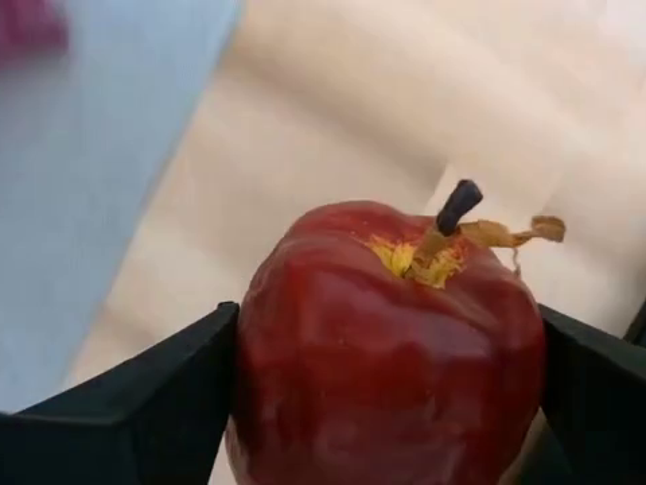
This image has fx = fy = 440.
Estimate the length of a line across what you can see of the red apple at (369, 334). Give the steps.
Physical size ≈ 6.2 cm
Edge pixels: (240, 320), (543, 355)
Apparent size = √((543 - 240)² + (355 - 320)²) = 305 px
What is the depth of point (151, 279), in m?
0.198
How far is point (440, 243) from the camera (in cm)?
8.7
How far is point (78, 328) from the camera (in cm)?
19.5
